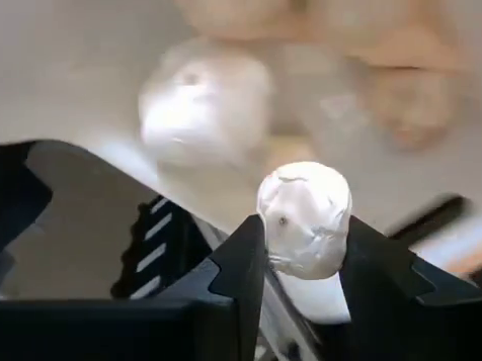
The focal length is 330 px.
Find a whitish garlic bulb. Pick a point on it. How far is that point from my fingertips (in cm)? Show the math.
Where the fingertips would meet: pixel (310, 236), depth: about 10.9 cm
Whitish garlic bulb: pixel (304, 204), depth: about 10.1 cm
Ahead = object depth - fingertip depth = 10.1 - 10.9 = -0.8 cm
Right of the fingertips: about -0.3 cm
Down from the fingertips: about -1.1 cm
Total distance = sqrt(ahead^2 + right^2 + down^2) = sqrt((-0.8)^2 + (-0.3)^2 + (-1.1)^2) = 1.4 cm
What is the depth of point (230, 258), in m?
0.074
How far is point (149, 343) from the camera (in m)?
0.035
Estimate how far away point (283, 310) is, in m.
0.198
